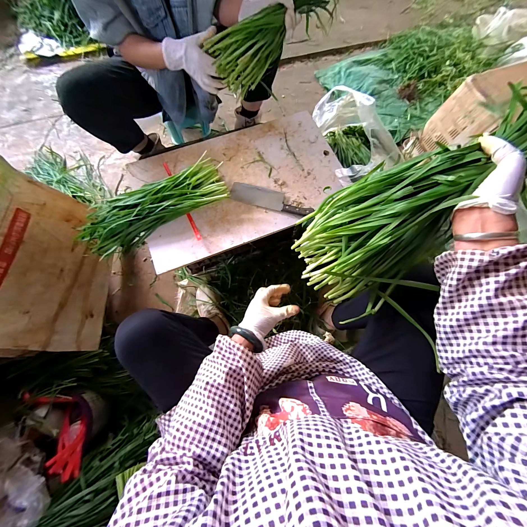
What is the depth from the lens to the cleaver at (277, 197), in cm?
64.7
